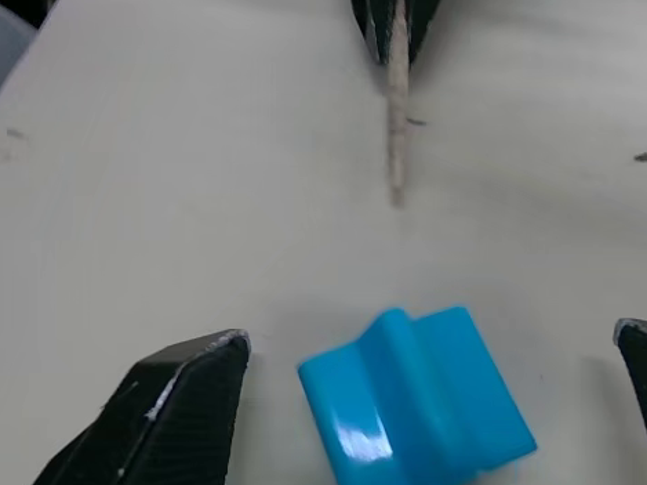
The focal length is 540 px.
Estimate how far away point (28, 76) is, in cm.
15.2
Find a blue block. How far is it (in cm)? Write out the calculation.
Position in the image: (414, 409)
Endpoints: (324, 445), (495, 364)
Apparent size = sqrt((495 - 324)^2 + (445 - 364)^2) = 189 px
True size: about 3.5 cm
Depth = focal length * true size / apparent size = 540 * 3.5 / 189 = 10.0 cm
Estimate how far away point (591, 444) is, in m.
0.104
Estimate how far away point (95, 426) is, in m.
0.063
